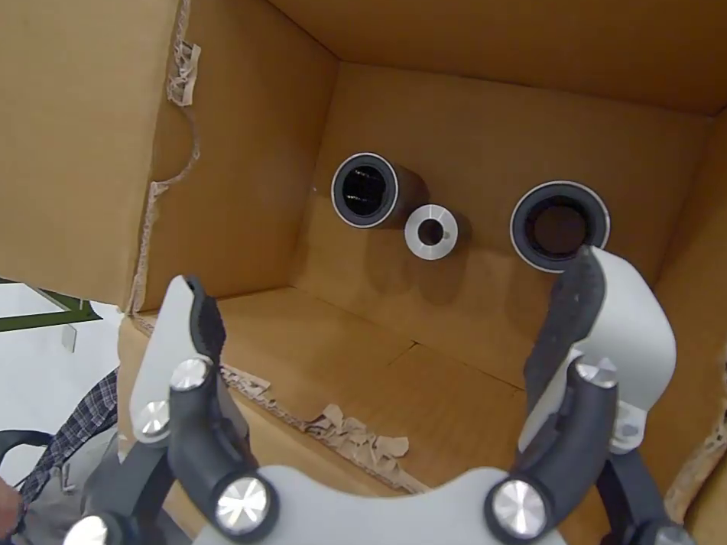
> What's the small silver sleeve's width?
38 mm.
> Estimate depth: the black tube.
267 mm.
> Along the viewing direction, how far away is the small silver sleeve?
261 mm.
